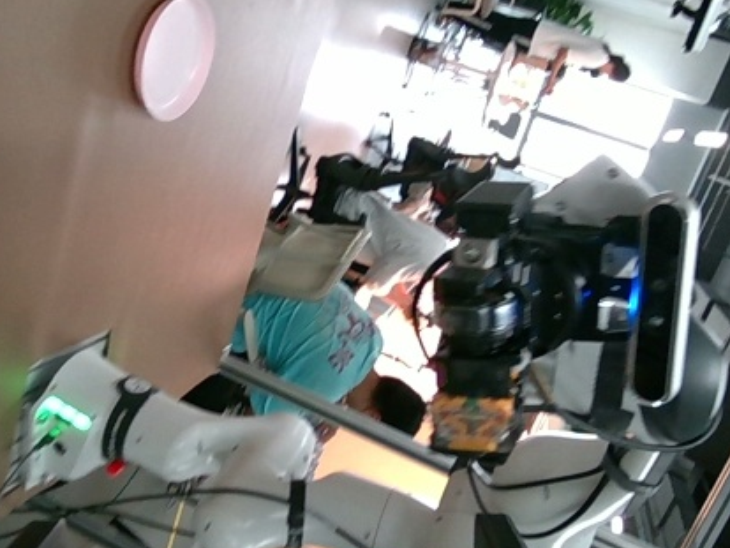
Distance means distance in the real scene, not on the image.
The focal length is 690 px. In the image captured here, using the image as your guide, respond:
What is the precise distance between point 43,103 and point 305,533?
2.094 feet

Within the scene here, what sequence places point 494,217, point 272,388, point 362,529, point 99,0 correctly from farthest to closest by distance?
1. point 272,388
2. point 362,529
3. point 99,0
4. point 494,217

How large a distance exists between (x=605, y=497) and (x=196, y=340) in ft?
3.28

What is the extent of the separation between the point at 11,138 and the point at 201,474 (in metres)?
0.57

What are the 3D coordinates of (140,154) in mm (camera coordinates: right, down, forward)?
(-332, -177, 985)

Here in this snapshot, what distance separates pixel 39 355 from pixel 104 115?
1.142 feet

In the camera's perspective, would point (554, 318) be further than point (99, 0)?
No

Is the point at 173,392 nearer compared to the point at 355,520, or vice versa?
the point at 355,520

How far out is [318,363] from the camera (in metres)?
2.02

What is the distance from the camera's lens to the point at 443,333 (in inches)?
18.53

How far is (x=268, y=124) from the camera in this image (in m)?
1.40

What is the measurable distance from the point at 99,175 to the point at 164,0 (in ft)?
0.83

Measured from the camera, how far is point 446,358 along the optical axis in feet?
1.54

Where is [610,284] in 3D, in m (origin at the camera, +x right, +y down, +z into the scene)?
(0.160, 0.007, 0.458)

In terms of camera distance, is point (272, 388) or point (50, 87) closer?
point (50, 87)

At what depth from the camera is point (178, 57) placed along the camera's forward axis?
0.96 metres

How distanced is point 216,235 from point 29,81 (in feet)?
2.14

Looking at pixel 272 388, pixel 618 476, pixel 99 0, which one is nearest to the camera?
pixel 618 476

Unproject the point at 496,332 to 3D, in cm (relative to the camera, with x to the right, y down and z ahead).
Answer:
(8.5, 3.8, 45.5)

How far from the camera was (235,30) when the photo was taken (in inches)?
43.75

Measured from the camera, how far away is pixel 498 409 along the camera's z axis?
0.47 meters

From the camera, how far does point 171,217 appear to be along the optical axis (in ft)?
3.79

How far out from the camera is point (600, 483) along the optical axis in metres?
0.69
